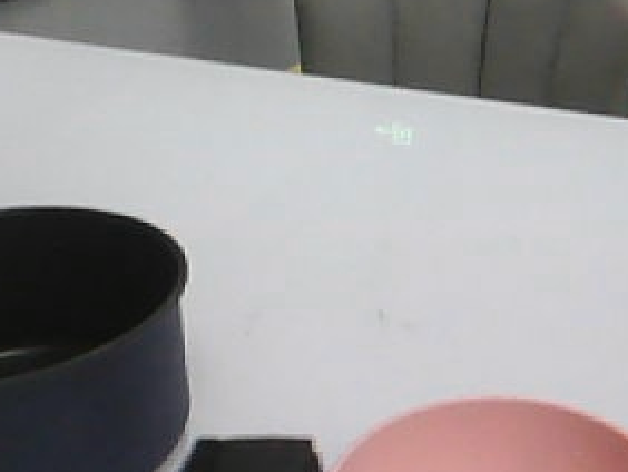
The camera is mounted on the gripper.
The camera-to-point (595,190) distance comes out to 0.79 meters.
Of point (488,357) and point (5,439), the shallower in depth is point (5,439).
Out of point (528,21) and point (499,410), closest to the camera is point (499,410).
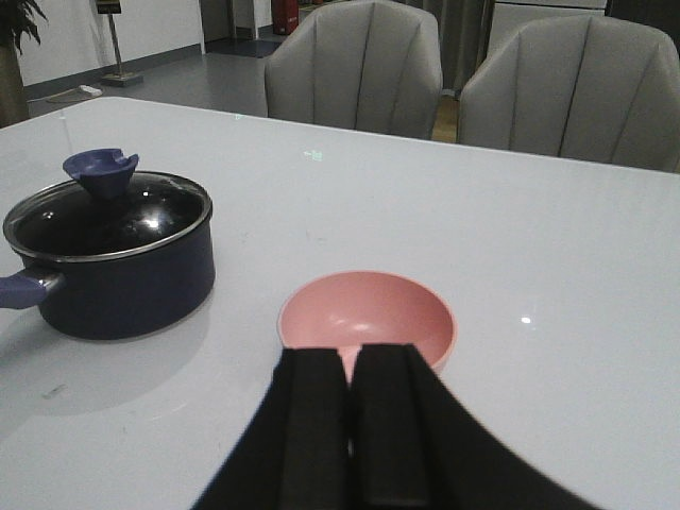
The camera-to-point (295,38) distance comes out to 1.36 meters.
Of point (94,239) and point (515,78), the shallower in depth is point (94,239).
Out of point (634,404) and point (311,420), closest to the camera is point (311,420).
